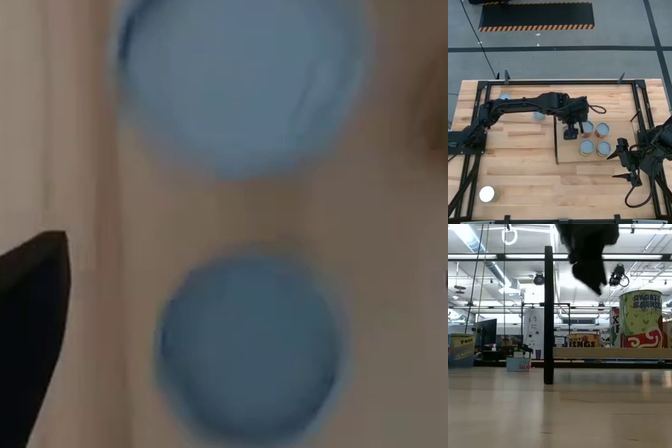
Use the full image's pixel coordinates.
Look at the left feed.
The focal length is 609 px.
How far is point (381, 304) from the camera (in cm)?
22.3
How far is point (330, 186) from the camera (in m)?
0.232
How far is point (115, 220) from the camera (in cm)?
27.1
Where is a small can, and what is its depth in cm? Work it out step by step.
Pixel: (254, 345)
Endpoints: (156, 352), (341, 352)
Size in pixels = 341 - 156 = 185 px
True size ≈ 5.9 cm
Depth = focal length × true size / size in pixels = 609 × 5.9 / 185 = 19.4 cm
